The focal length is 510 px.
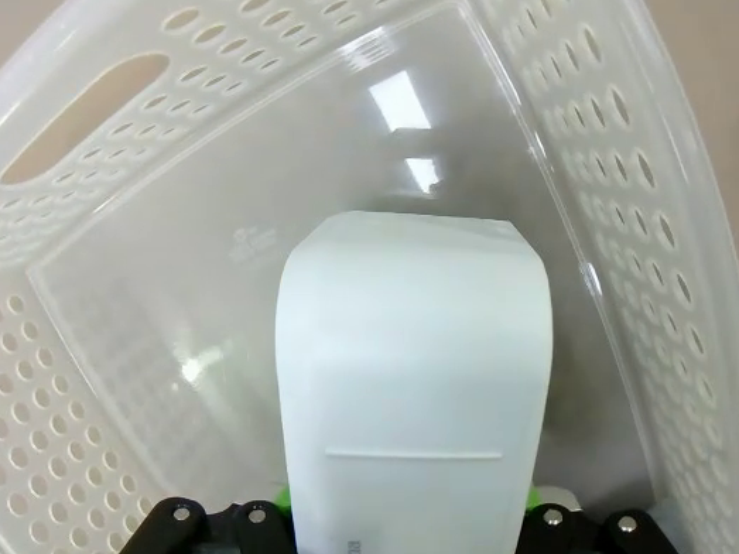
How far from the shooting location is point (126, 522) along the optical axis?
6.75 inches

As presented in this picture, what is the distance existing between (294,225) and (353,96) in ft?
0.142

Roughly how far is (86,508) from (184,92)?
0.498 ft

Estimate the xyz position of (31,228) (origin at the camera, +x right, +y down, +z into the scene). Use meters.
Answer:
(-0.114, -0.017, 0.146)

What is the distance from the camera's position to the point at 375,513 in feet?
0.282

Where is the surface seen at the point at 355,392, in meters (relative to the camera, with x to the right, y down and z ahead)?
(-0.002, 0.018, 0.080)

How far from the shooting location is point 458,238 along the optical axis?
3.54 inches

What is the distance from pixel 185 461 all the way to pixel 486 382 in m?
0.153

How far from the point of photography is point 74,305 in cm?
17.6

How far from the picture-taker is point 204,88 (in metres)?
0.127

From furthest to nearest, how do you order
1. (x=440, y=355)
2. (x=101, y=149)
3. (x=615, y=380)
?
(x=615, y=380) > (x=101, y=149) > (x=440, y=355)

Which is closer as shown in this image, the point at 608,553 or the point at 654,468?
the point at 608,553

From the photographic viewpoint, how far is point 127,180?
0.513 feet

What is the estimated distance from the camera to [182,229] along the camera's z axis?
16.2cm

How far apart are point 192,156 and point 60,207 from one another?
49 mm

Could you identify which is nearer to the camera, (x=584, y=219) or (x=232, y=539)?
(x=232, y=539)

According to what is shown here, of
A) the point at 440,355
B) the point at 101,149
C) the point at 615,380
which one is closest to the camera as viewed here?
the point at 440,355

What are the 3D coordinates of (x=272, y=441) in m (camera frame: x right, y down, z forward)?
(-0.036, 0.060, 0.179)

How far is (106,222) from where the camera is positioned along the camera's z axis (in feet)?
0.540

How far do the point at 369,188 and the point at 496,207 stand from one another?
0.125 feet

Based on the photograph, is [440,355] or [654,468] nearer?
[440,355]

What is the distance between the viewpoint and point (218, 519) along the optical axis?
100mm

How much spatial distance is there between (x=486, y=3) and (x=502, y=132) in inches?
1.49
